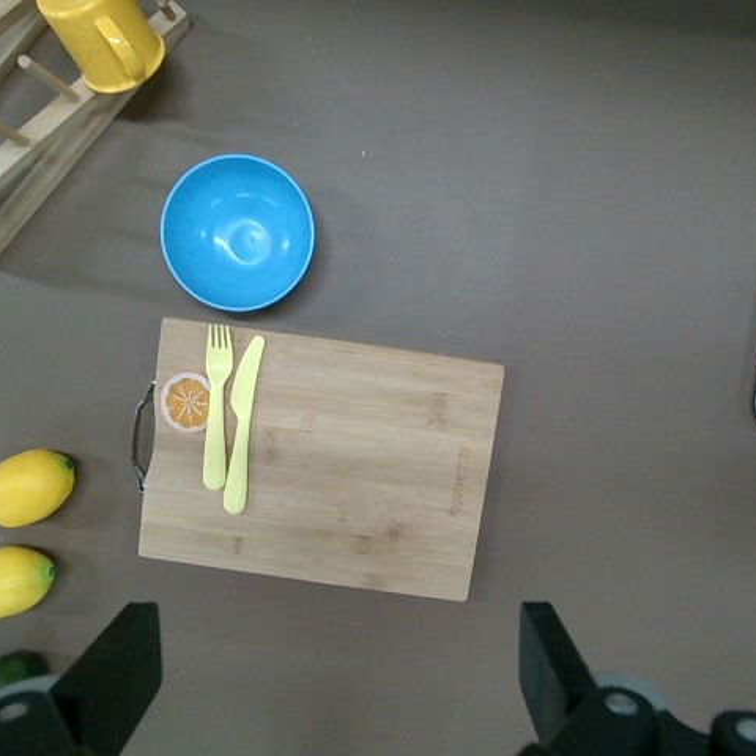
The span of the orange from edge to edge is 4.6 centimetres.
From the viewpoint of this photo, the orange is 58.4 centimetres away.
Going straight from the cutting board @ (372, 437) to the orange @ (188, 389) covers 18.2 centimetres.
